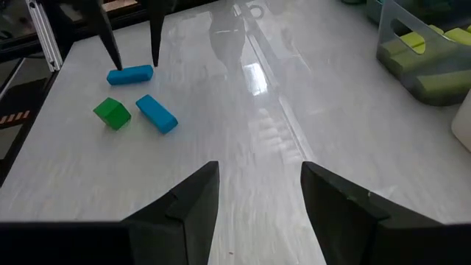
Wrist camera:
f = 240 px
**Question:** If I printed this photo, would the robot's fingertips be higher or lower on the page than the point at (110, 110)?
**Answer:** lower

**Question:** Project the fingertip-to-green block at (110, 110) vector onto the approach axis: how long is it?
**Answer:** 0.219 m

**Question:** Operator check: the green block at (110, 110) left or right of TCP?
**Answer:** left

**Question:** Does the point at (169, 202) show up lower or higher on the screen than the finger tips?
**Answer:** lower

